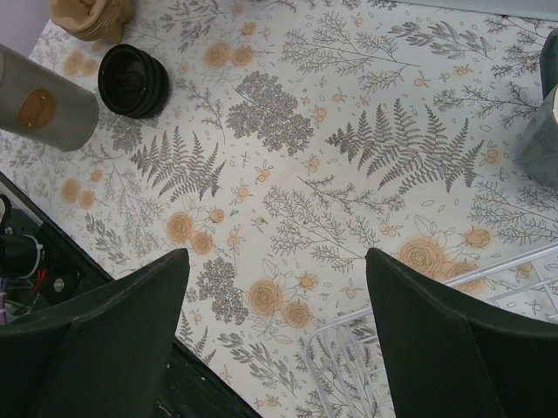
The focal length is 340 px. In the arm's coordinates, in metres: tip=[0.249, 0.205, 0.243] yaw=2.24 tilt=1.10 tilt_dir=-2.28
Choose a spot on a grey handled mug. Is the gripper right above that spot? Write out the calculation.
Grey handled mug: pixel (539, 152)
Where the gripper would land: (355, 269)
Offset right in the picture: about 0.154 m
Offset up in the picture: about 0.087 m
Picture right, in the arm's axes = (cos(yaw), sin(yaw)) = (cos(2.24), sin(2.24)) = (-0.620, 0.784)
Picture up, in the arm's axes = (-sin(yaw), cos(yaw)) = (-0.784, -0.620)
Move = offset right * picture right + offset up * picture up = 0.154 * (-0.620, 0.784) + 0.087 * (-0.784, -0.620) = (-0.164, 0.067) m
Target = tip + move = (0.249, 0.205) + (-0.164, 0.067) = (0.085, 0.272) m
Length of the move = sqrt((-0.164)^2 + 0.067^2) = 0.177 m
Lined up (within 0.02 m)? 0.177 >= 0.02, so no
